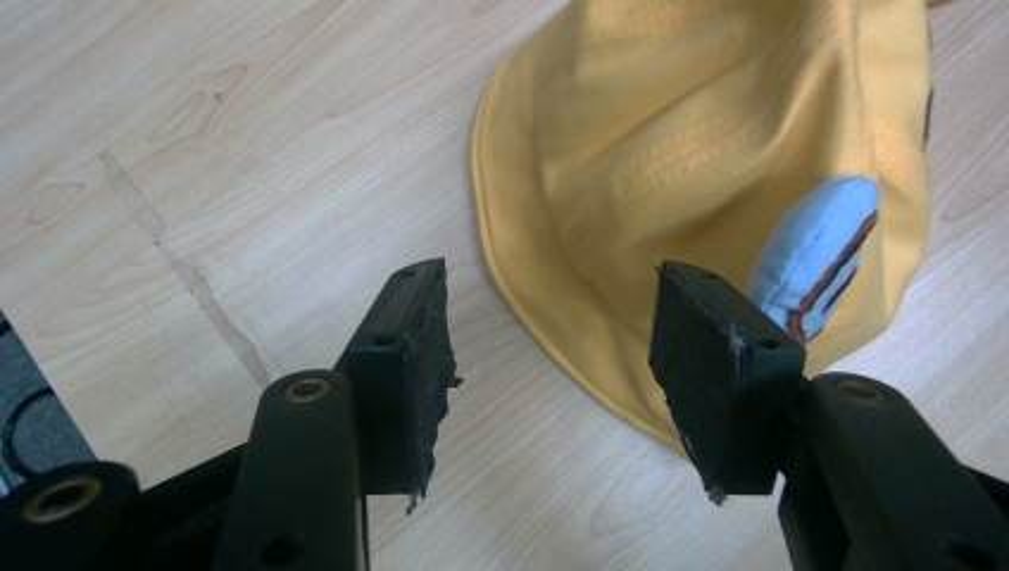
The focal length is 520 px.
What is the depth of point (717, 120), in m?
0.139
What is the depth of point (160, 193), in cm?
25.4
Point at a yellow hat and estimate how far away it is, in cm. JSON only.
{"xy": [677, 110], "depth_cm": 14.8}
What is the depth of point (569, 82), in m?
0.181
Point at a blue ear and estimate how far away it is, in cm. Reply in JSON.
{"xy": [810, 255], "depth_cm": 10.6}
